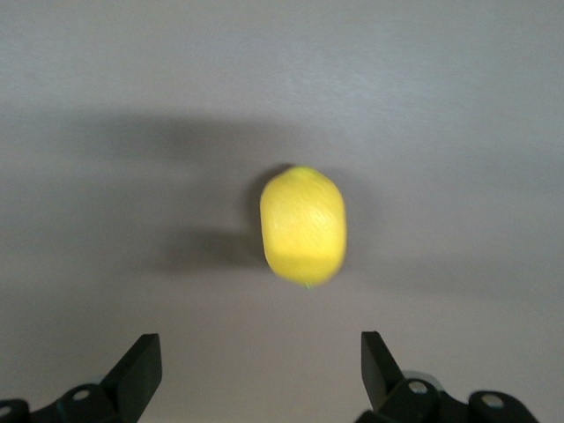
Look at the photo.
Not the length, the width: how wide is the lemon at pixel 303,226?
That'd be about 5.4 cm.
What distance is the lemon at pixel 303,226 from the camera at?
20.6 cm, roughly.
Along its longest axis, how long is the lemon at pixel 303,226?
Best guess, 8.1 cm.
